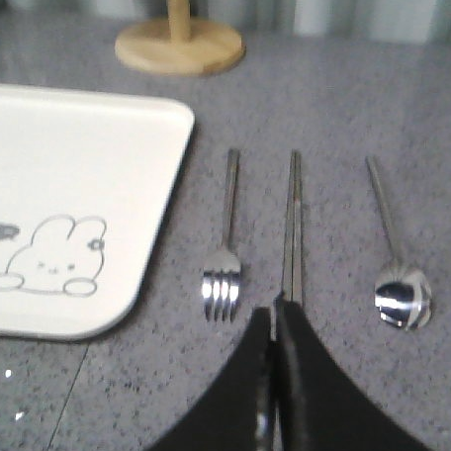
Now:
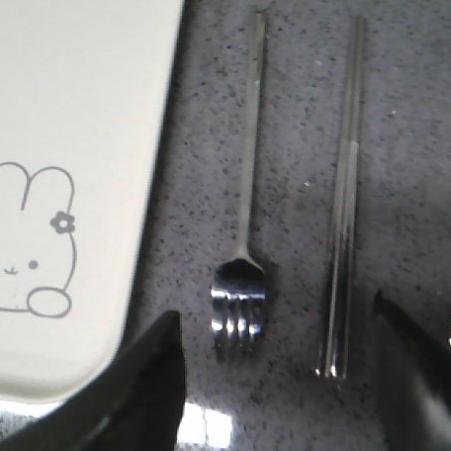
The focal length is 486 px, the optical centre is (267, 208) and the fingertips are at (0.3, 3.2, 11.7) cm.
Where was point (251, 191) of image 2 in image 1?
[229, 225]
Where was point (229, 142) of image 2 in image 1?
[215, 206]
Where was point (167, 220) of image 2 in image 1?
[170, 244]
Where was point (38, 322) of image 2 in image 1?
[70, 298]
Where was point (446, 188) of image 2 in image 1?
[361, 225]
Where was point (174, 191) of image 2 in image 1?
[176, 230]
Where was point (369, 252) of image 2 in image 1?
[313, 258]
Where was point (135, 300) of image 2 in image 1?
[144, 285]
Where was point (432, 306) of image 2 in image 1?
[360, 284]
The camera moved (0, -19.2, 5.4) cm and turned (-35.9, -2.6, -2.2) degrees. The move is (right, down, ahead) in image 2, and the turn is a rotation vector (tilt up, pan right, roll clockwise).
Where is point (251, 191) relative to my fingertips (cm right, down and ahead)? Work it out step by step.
Same point in image 1: (229, 225)
Lens distortion: small
Without the rotation = (229, 225) rotated by (35.9, 2.6, 2.2) degrees = (253, -120)
Shift in y = -120 − 191 = -311 px
Pixels from centre = -120 − 208 = -328 px
Depth = (focal length × move down − pixels from centre × move ahead) ÷ shift = (486 × (-19.2) − (-328) × 5.4) ÷ (-311) = (-9331.2 − (-1771.2)) ÷ (-311) = -7560 ÷ (-311) = 24.3 cm
Right of the camera = (x − centre x) × depth ÷ focal length = (251 − 267) × 24.3 ÷ 486 = -0.8 cm
Down from the camera = (y − centre y) × depth ÷ focal length = (191 − 208) × 24.3 ÷ 486 = -0.9 cm
Offset = (right, down, depth) − fingertips = (-0.8, -0.9, 24.3) − (0.3, 3.2, 11.7) = (-1.1, -4.1, 12.6) cm
If I closed now, would that point be between the fingertips? no
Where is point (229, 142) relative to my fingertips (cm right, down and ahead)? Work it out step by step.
Same point in image 1: (215, 206)
Lens distortion: small
Without the rotation = (215, 206) rotated by (35.9, 2.6, 2.2) degrees = (235, -148)
Shift in y = -148 − 142 = -290 px
Pixels from centre = -148 − 208 = -356 px
Depth = (focal length × move down − pixels from centre × move ahead) ÷ shift = (486 × (-19.2) − (-356) × 5.4) ÷ (-290) = (-9331.2 − (-1922.4)) ÷ (-290) = -7408.8 ÷ (-290) = 25.5 cm
Right of the camera = (x − centre x) × depth ÷ focal length = (229 − 267) × 25.5 ÷ 486 = -2.0 cm
Down from the camera = (y − centre y) × depth ÷ focal length = (142 − 208) × 25.5 ÷ 486 = -3.5 cm
Offset = (right, down, depth) − fingertips = (-2.0, -3.5, 25.5) − (0.3, 3.2, 11.7) = (-2.3, -6.7, 13.8) cm
If I closed now, would that point be between the fingertips? no
